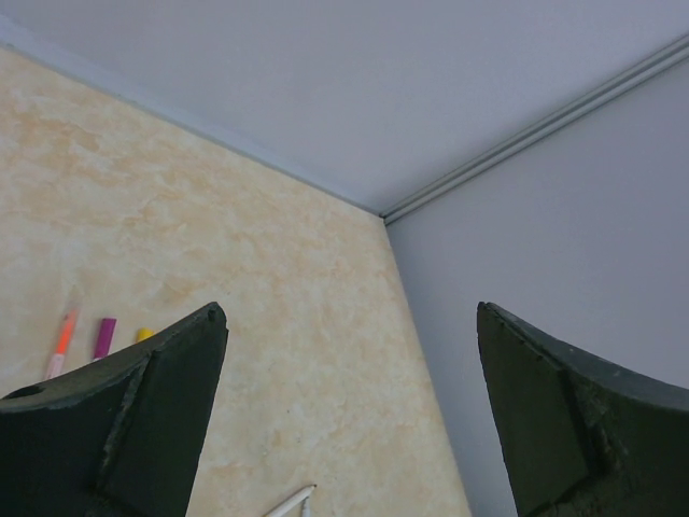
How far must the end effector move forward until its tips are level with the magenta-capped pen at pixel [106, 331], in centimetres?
Looks like 11.3 cm.
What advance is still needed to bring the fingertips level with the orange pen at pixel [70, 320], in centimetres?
11.3 cm along the approach axis.
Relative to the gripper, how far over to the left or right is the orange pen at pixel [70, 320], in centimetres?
Should be 25.1 cm left.
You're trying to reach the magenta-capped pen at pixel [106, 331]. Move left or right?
From what I can see, left.
